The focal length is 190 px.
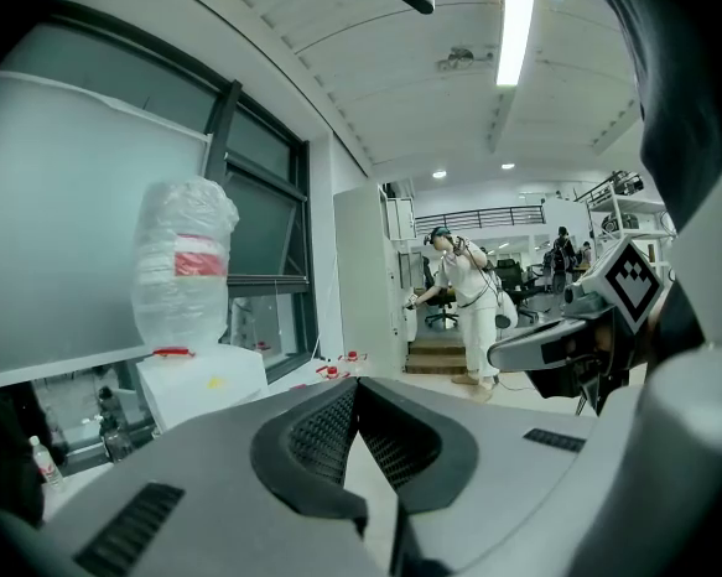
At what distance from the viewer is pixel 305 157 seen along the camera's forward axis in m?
1.749

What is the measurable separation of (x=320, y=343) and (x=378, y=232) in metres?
1.162

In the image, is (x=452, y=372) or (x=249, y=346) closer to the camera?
(x=249, y=346)

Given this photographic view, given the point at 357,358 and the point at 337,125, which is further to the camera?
the point at 337,125

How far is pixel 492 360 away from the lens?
0.562ft

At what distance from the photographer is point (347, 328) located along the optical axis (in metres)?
1.641

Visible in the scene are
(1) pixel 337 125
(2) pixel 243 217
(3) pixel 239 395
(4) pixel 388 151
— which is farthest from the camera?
(4) pixel 388 151

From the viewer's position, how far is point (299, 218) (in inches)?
67.67

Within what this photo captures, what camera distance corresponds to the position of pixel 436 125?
191.7 centimetres

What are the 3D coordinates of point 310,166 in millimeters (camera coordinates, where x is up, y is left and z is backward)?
(1308, 534, -1753)

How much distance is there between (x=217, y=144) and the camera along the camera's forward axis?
2.622 ft

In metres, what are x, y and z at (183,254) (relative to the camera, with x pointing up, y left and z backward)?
(0.085, 0.433, -0.350)

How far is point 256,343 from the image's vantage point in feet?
4.662

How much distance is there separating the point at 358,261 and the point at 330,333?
711mm

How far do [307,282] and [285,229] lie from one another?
564mm

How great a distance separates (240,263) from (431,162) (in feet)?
9.808

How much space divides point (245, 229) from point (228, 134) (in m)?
0.689

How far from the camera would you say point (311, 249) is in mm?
1750

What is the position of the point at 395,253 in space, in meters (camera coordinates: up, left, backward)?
(0.374, -0.368, -1.944)

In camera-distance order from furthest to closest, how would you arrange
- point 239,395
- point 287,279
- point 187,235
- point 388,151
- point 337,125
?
point 388,151 > point 337,125 > point 287,279 > point 239,395 > point 187,235

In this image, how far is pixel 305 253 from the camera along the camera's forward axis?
67.25 inches

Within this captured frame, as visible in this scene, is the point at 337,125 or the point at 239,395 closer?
the point at 239,395

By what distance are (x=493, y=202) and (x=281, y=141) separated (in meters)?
5.032
